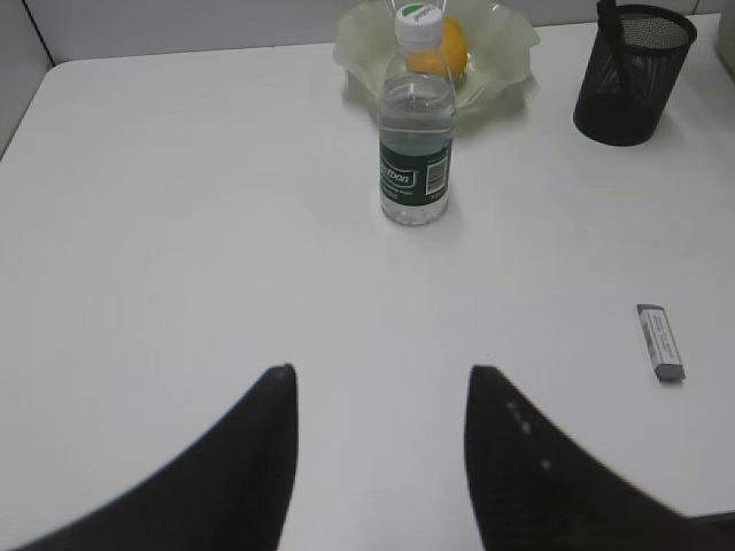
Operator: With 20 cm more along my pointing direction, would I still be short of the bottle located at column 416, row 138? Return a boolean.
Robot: True
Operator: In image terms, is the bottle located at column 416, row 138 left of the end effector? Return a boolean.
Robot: False
